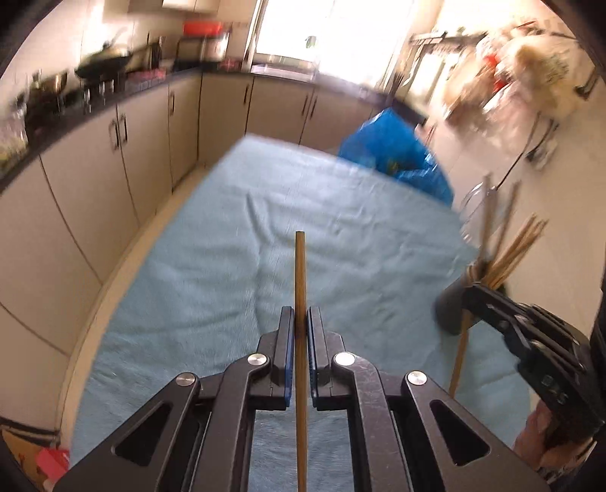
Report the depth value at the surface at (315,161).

19.9 in

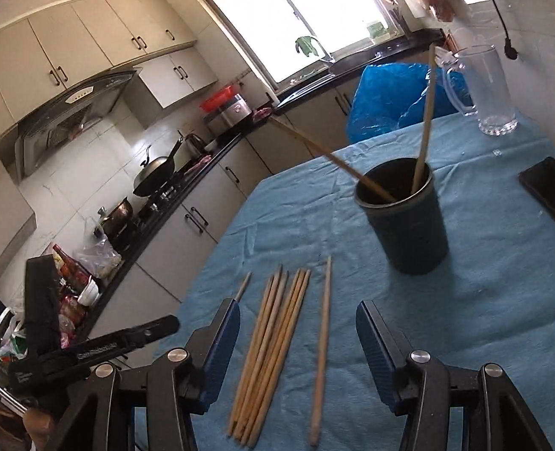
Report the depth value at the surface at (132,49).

50.1 in

